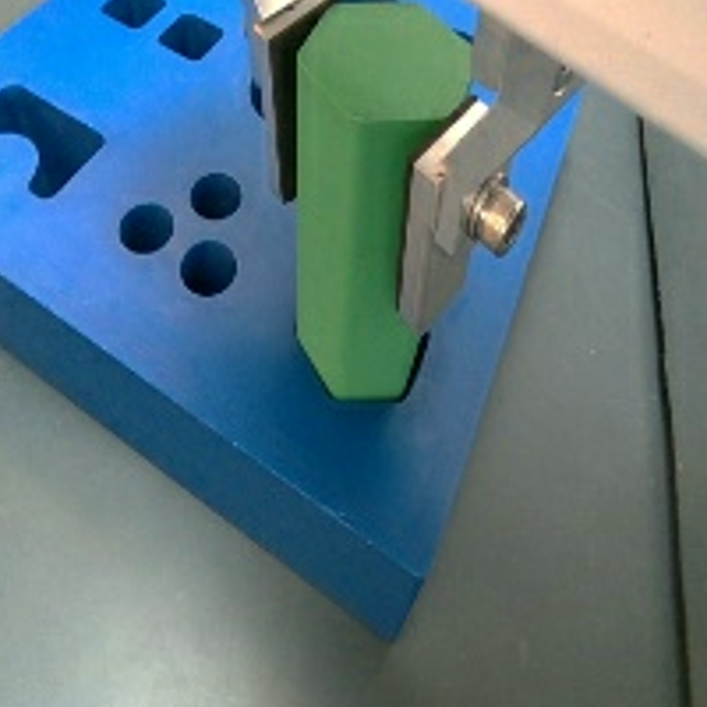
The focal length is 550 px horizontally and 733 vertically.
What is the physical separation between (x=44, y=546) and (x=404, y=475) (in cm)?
12.6

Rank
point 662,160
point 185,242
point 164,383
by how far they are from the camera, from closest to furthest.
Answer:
1. point 164,383
2. point 185,242
3. point 662,160

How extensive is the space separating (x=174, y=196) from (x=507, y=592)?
0.519 feet

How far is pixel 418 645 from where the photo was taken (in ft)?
0.61

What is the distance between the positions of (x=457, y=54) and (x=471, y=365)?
80 mm

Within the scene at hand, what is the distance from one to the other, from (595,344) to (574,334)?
1.0 cm

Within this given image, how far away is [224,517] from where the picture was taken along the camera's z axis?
197 millimetres

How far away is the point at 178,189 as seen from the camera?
194 mm

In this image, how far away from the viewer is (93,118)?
20.7 cm

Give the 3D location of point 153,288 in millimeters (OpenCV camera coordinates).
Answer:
(-65, -16, 177)

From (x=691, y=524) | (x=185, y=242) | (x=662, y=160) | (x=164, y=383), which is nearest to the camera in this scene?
(x=164, y=383)

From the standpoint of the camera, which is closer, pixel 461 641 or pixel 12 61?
pixel 461 641

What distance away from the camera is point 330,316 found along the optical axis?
0.464ft

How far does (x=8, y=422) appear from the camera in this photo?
0.20 m

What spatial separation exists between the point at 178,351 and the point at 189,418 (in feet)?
0.06

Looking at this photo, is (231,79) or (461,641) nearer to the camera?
(461,641)

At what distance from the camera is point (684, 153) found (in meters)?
0.29

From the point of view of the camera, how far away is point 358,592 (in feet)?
0.56

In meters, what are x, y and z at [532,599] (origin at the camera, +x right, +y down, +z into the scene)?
(0.063, 0.065, 0.199)

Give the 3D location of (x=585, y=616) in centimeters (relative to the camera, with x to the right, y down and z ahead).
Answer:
(8.2, 7.0, 19.8)

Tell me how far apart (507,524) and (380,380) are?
0.289 ft

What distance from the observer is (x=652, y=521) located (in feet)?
0.71
